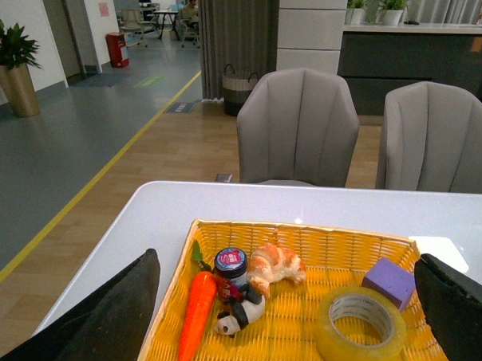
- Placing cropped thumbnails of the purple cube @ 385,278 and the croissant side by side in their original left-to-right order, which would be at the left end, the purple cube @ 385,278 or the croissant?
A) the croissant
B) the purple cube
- A) the croissant
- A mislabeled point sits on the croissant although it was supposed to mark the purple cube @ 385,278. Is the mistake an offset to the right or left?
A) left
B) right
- A) left
